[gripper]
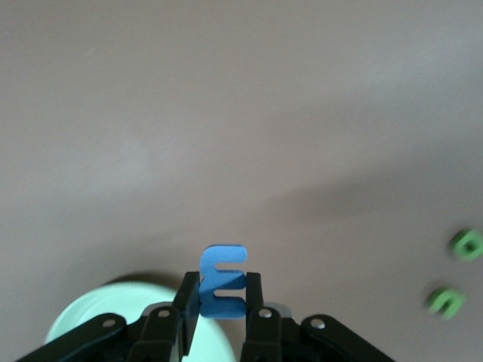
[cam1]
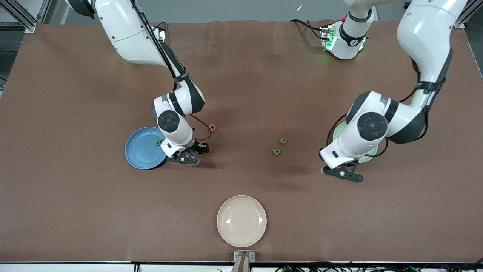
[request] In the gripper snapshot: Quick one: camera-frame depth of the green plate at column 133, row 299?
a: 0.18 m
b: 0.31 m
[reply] b
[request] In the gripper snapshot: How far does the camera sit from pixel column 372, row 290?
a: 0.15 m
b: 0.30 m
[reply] b
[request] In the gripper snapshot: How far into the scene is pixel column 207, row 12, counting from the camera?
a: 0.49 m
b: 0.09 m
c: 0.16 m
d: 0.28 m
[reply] d
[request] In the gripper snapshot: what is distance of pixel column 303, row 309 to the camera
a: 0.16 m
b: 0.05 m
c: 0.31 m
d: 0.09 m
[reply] c
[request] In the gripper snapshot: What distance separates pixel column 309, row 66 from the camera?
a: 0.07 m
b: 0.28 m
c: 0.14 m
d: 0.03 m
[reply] b
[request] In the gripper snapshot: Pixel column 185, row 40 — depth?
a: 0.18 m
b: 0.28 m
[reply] b
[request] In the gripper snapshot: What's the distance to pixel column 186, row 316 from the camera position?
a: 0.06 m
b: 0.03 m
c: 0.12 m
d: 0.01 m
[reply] c
